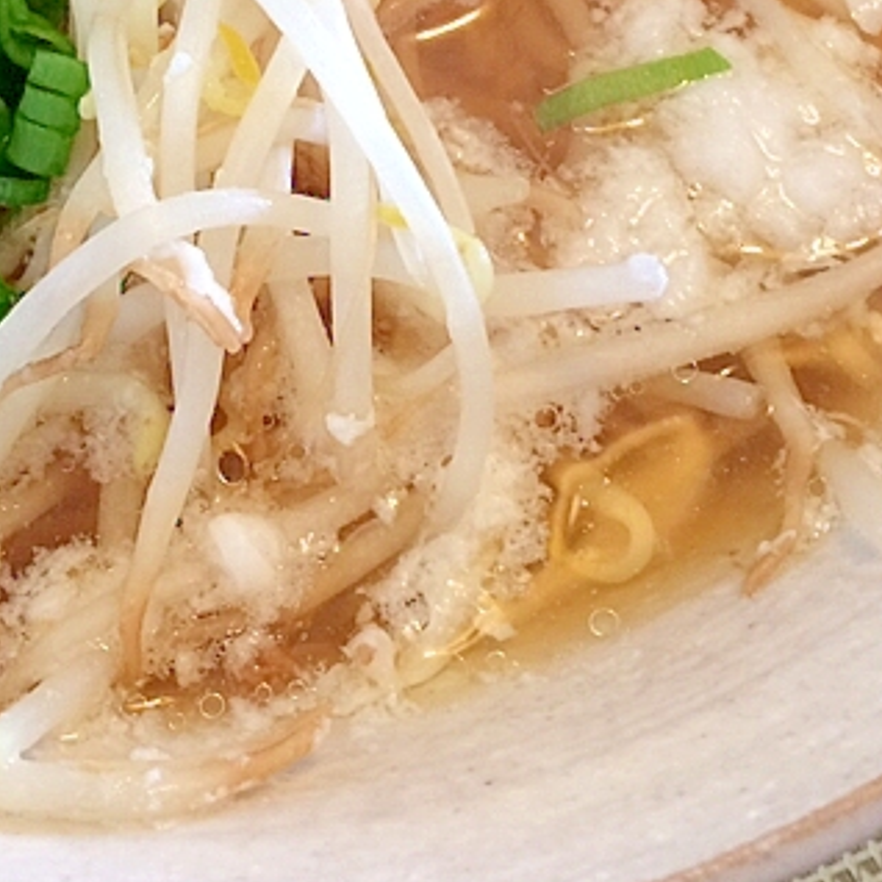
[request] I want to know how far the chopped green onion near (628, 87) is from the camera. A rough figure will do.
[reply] 25 cm
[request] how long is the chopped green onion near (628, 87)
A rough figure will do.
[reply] 2 cm
